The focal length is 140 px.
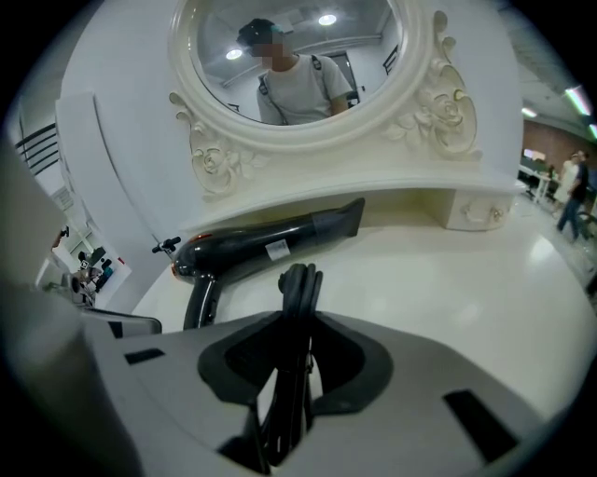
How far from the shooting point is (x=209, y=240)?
6.61 inches

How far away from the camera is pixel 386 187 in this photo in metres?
0.156

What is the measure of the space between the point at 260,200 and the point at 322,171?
13.6 cm

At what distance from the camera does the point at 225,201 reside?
348 mm

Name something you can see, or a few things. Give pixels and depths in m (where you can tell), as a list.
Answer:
- bundled black cord (298, 284)
- dryer (266, 244): 0.170 m

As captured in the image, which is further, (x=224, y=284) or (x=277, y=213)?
(x=277, y=213)

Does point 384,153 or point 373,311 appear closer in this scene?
point 373,311

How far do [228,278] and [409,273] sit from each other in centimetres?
23.4

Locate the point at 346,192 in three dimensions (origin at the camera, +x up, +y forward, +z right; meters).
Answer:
(0.064, 0.177, 0.062)

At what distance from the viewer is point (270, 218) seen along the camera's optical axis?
237 millimetres

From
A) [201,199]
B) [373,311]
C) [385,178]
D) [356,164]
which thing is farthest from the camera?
[201,199]

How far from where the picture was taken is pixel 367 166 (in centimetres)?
23.3

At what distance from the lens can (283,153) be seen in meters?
0.250

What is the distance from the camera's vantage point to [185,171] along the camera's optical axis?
0.337 metres

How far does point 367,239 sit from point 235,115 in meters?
0.344

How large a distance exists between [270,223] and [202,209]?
343 millimetres

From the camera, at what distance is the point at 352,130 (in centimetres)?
19.7

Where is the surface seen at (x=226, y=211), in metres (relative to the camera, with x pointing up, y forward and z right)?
(0.055, 0.241, -0.137)
